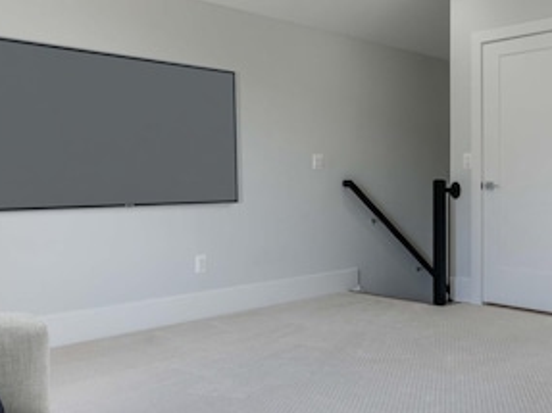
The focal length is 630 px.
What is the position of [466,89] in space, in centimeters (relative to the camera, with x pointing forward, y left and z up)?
(450, -141, 87)

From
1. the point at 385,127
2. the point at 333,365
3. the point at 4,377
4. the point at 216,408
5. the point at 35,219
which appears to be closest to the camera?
the point at 4,377

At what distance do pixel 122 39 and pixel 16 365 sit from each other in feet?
10.3

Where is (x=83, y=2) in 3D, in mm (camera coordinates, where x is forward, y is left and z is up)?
(4219, 1143, 1258)

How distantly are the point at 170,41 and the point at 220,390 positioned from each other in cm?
260

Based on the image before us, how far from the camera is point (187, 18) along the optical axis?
467cm

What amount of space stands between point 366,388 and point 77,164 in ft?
7.66

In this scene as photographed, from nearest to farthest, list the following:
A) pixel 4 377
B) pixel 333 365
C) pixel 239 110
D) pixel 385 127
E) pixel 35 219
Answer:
pixel 4 377 → pixel 333 365 → pixel 35 219 → pixel 239 110 → pixel 385 127

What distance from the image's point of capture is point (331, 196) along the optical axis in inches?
217

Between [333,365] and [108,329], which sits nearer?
[333,365]

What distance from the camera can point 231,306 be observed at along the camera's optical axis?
4.83 meters

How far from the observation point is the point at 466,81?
449 centimetres

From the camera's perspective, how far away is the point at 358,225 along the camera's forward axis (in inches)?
225

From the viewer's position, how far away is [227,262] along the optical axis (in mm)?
4869

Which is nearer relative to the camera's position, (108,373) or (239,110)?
(108,373)

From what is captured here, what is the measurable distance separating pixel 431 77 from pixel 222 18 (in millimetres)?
2542

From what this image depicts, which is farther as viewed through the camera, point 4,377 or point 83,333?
point 83,333

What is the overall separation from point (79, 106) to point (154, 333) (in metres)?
1.48

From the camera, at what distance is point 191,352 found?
3701 mm

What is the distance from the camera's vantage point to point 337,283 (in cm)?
553

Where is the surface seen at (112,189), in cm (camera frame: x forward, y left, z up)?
(432, 100, 11)

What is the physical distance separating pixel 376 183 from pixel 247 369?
9.94 ft

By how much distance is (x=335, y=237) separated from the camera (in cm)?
554
